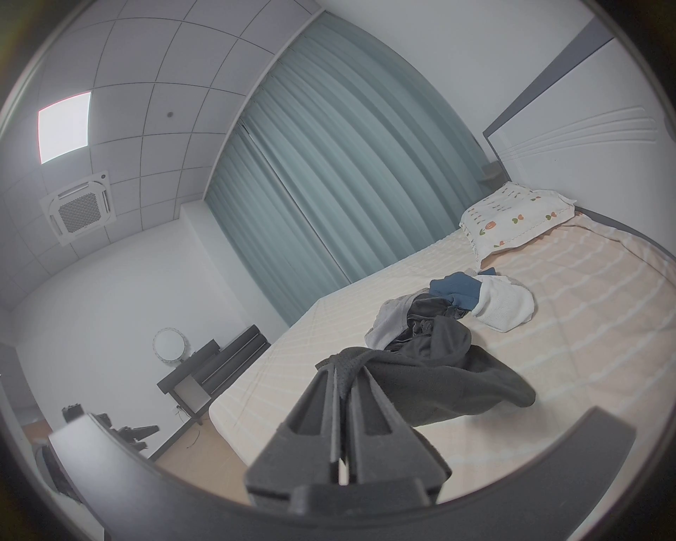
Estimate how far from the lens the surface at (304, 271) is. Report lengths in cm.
The camera is 232.1 cm from the surface at (304, 271).

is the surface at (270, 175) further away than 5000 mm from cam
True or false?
false

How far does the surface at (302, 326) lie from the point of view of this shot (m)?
Estimated at 1.401 m.

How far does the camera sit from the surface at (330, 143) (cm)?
Its depth is about 149.6 cm.

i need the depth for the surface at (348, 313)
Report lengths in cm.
About 106.5 cm from the camera.

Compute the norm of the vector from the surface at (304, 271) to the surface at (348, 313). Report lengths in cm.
I'd say 137.0 cm.

